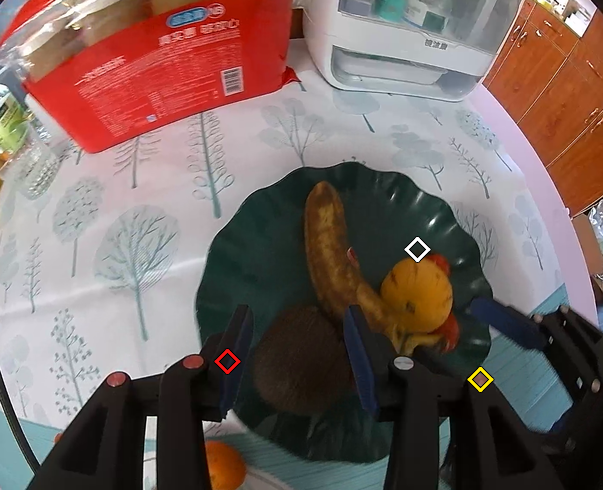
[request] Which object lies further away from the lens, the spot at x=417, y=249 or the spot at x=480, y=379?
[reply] the spot at x=417, y=249
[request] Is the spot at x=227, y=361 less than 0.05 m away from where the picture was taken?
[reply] no
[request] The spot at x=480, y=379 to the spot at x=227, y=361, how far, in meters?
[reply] 0.084 m
